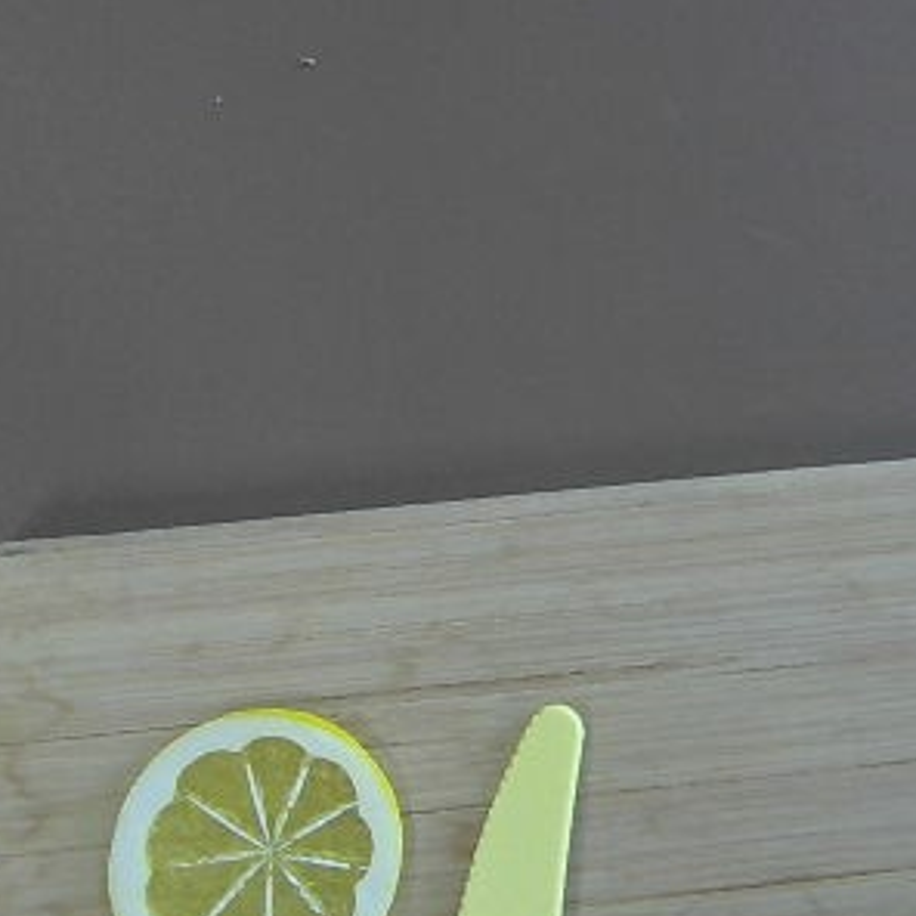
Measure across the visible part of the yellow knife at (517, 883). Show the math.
Actual size ~ 1.9 cm
Opposite edges: (470, 879), (562, 888)
Size in the image = sqrt((562 - 470)**2 + (888 - 879)**2) = 92 px
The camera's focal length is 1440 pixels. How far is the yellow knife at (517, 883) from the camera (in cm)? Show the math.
Distance = focal length * actual size / size in the image = 1440 * 1.9 / 92 = 29.7 cm
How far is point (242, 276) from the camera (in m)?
0.322
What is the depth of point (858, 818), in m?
0.306
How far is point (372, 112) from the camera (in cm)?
33.0
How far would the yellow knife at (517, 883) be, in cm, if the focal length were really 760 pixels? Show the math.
Distance = focal length * actual size / size in the image = 760 * 1.9 / 92 = 15.7 cm
